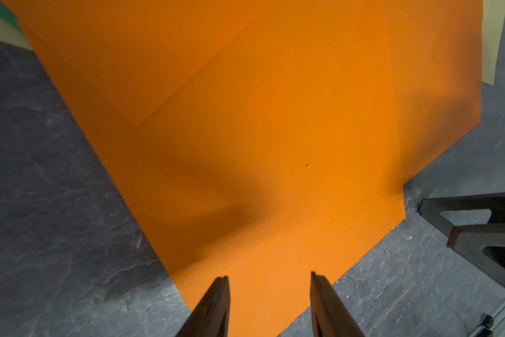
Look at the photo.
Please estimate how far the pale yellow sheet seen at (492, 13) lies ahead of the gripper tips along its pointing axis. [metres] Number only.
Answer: 0.203
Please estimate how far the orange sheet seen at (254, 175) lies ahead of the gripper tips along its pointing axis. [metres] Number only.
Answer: 0.043
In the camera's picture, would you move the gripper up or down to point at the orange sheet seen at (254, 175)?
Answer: up
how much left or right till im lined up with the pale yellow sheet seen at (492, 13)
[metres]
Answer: right: 0.241
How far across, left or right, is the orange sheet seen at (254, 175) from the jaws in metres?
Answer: left: 0.007
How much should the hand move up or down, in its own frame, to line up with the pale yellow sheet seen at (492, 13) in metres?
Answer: up: 0.136
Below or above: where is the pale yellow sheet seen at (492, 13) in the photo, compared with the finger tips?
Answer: above
